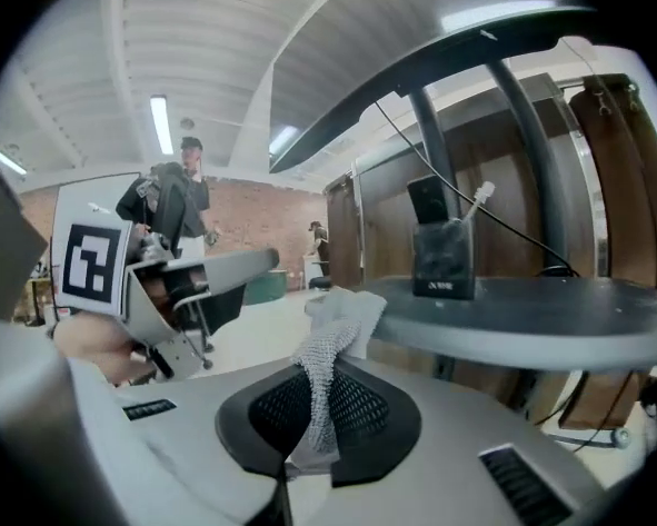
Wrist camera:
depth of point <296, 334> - 155 cm
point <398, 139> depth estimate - 50 cm
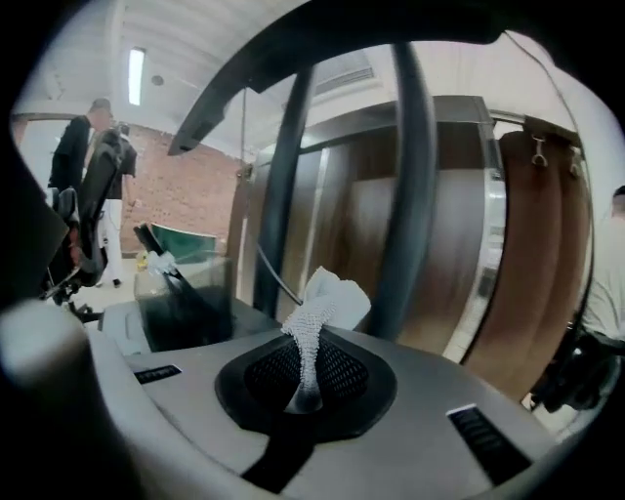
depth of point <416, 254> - 15 cm
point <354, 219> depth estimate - 31 cm
